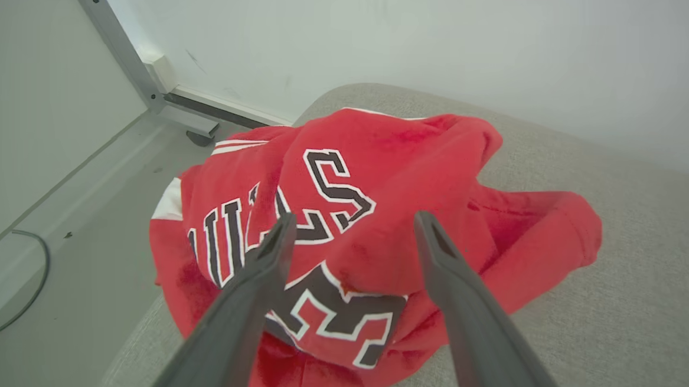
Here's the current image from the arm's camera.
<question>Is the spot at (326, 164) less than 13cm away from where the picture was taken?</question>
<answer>No.</answer>
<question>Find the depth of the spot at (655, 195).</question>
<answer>28.9cm.</answer>
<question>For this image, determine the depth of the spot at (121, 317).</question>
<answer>57.5cm.</answer>
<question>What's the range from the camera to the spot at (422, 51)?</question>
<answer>49.1cm.</answer>
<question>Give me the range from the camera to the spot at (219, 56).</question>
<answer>68.1cm.</answer>
